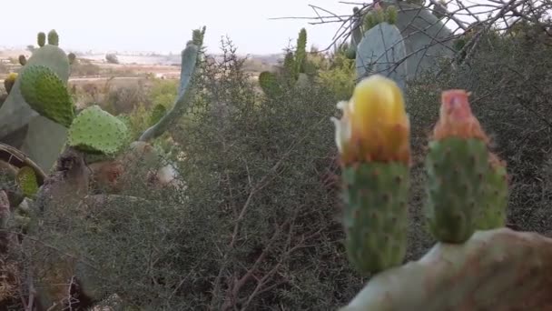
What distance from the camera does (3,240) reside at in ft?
13.9

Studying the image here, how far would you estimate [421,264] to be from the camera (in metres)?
1.21

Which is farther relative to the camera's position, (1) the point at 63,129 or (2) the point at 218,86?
(1) the point at 63,129

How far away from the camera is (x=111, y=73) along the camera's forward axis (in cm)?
3631

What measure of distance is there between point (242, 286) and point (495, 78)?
1.77m

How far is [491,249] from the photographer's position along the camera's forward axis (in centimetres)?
130

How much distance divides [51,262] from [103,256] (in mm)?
461

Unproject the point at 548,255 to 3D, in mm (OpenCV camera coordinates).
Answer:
(580, 211, 1405)

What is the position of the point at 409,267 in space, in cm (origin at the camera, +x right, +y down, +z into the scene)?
(24, 20, 119)

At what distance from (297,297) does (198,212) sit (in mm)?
633

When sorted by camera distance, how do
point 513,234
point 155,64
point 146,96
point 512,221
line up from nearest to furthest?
point 513,234 < point 512,221 < point 146,96 < point 155,64

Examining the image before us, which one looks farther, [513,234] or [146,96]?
[146,96]

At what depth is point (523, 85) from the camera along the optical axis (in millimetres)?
3412

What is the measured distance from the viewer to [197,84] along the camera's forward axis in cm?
362

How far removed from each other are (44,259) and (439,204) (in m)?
2.56

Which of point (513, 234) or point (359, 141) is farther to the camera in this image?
point (513, 234)

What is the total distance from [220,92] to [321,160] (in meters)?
0.67

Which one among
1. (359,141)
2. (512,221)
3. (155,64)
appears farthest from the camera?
(155,64)

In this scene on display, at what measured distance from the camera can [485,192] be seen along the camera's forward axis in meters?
1.43

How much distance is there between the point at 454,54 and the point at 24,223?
9.60ft

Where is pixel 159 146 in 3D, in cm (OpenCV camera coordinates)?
(-86, -6, 485)

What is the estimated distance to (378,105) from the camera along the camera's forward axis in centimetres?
113

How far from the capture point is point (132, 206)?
3332mm
